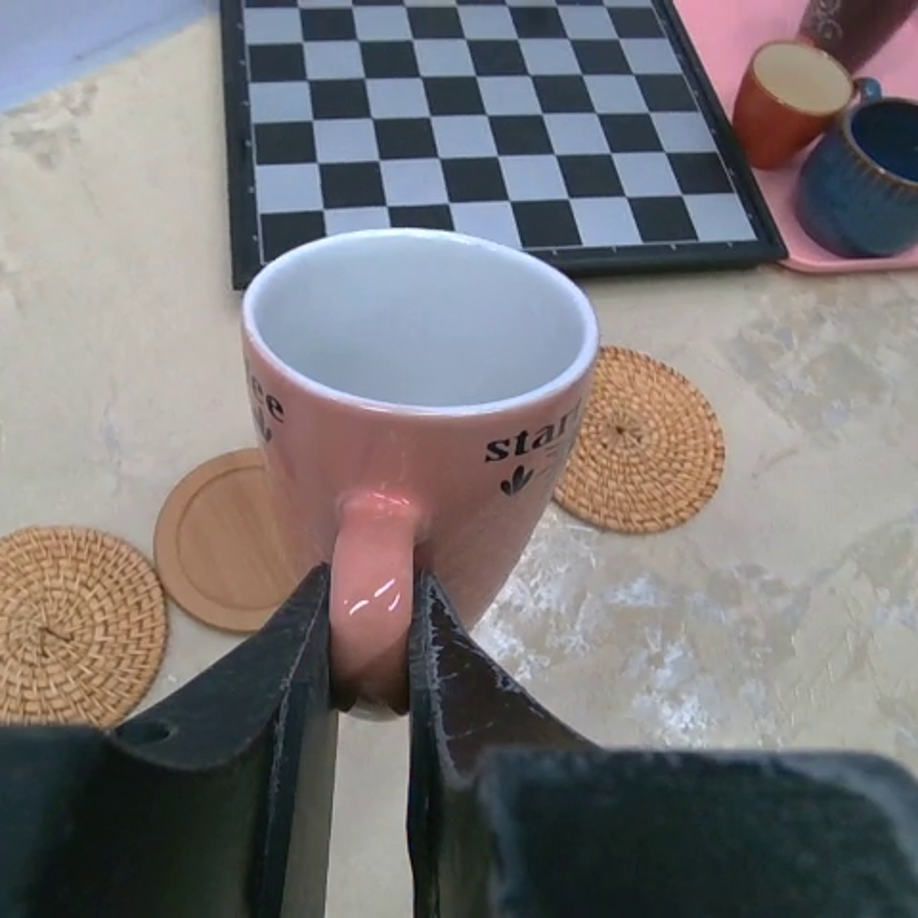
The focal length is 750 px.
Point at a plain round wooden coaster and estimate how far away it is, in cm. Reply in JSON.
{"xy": [224, 563], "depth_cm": 33.4}
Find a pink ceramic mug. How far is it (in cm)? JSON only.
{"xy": [419, 412], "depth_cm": 11.8}
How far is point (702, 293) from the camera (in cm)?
43.7
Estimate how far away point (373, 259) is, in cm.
16.6
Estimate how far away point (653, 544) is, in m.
0.364
